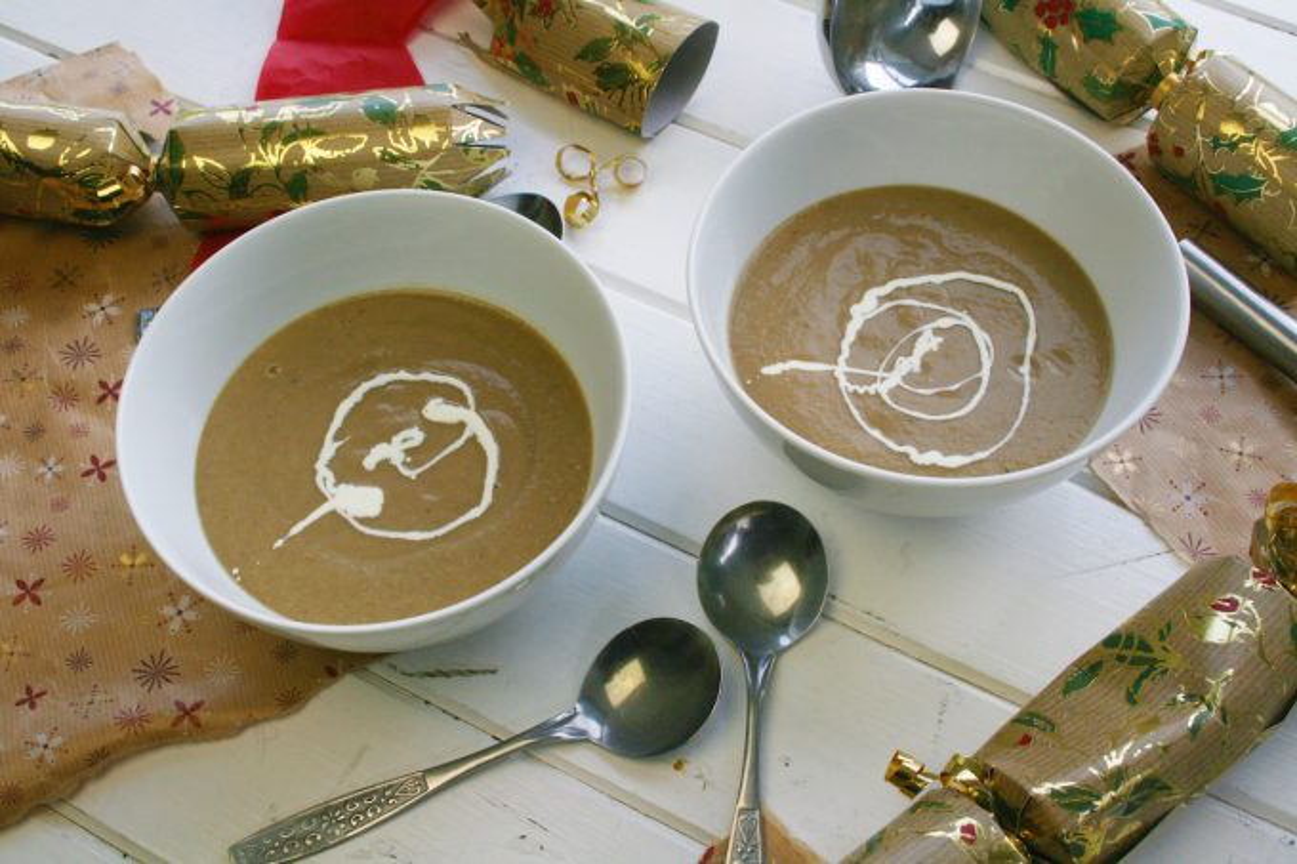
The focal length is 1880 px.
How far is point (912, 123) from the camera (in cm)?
61.7
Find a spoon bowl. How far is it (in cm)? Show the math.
Location: (763, 576)
Edge pixels: (761, 653), (763, 502)
Apparent span = √((763 - 761)² + (653 - 502)²) = 151 px
Actual span ≈ 4.6 cm
Depth = focal length · actual span / apparent span = 1880 · 4.6 / 151 = 57.3 cm
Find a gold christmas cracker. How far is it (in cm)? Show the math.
Location: (329, 153)
Edge pixels: (157, 172), (504, 130)
Apparent span = √((504 - 157)² + (172 - 130)²) = 350 px
Actual span ≈ 12.0 cm
Depth = focal length · actual span / apparent span = 1880 · 12.0 / 350 = 64.5 cm
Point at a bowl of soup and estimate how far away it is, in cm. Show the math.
Location: (376, 420)
Edge pixels: (128, 500), (617, 336)
Apparent span = √((617 - 128)² + (500 - 336)²) = 516 px
Actual span ≈ 16.1 cm
Depth = focal length · actual span / apparent span = 1880 · 16.1 / 516 = 58.7 cm
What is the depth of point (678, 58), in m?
0.676
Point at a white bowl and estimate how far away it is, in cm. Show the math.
Location: (311, 283)
Edge pixels: (121, 462), (590, 275)
Apparent span = √((590 - 121)² + (462 - 275)²) = 505 px
Actual span ≈ 15.9 cm
Depth = focal length · actual span / apparent span = 1880 · 15.9 / 505 = 59.2 cm
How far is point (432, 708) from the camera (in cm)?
56.3
